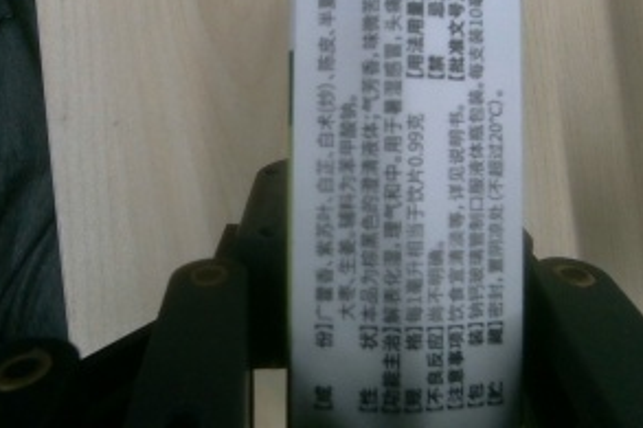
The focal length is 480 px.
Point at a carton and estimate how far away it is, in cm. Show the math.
Pixel: (407, 154)
Edge pixels: (290, 164), (521, 164)
Size in the image = 521 - 290 = 231 px
Real size ≈ 3.3 cm
Depth = focal length * real size / size in the image = 480 * 3.3 / 231 = 6.9 cm
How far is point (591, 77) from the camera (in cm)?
15.5
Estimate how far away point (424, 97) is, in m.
0.066
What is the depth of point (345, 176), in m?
0.066
